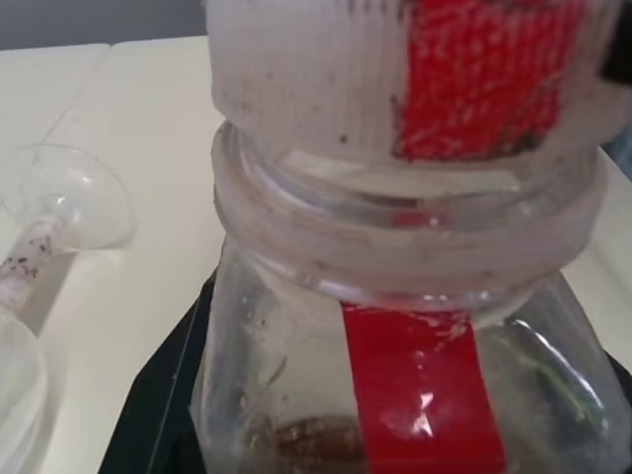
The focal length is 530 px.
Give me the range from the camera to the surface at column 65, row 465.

Approx. 21.1 centimeters

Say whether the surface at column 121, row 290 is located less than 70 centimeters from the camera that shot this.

Yes

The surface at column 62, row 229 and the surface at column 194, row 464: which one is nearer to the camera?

The surface at column 194, row 464

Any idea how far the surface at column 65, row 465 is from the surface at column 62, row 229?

Approx. 16.0 centimeters

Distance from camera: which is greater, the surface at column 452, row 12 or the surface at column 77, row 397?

The surface at column 77, row 397

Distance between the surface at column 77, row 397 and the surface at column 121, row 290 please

Approx. 6.6 centimeters

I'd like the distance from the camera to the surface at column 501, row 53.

Approx. 8.7 centimeters

